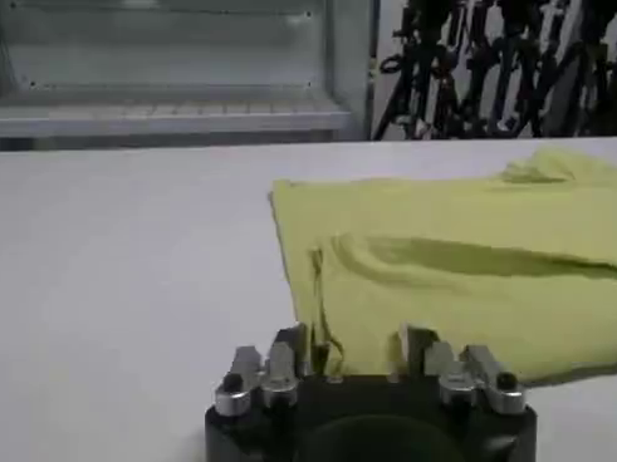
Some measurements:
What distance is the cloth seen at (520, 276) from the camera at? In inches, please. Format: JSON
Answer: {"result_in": 11.3}
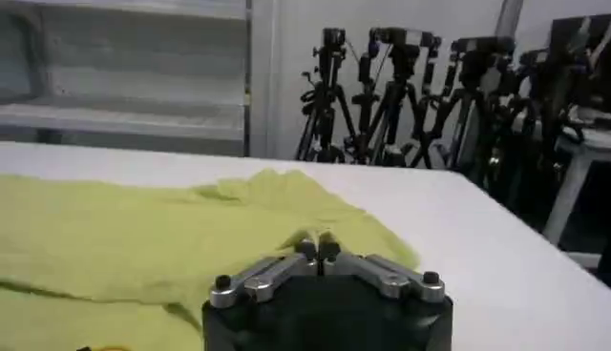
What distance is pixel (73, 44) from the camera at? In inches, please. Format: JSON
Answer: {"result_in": 49.6}
